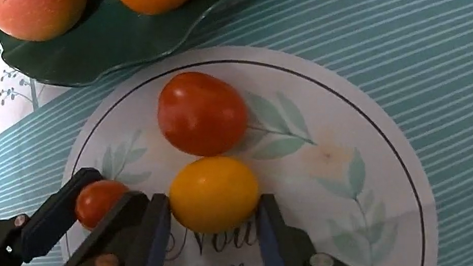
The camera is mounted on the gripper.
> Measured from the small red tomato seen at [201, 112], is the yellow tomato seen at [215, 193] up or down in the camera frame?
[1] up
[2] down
2
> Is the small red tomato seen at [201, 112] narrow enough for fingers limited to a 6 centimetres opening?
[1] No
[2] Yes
2
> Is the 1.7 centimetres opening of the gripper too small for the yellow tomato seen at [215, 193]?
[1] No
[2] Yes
2
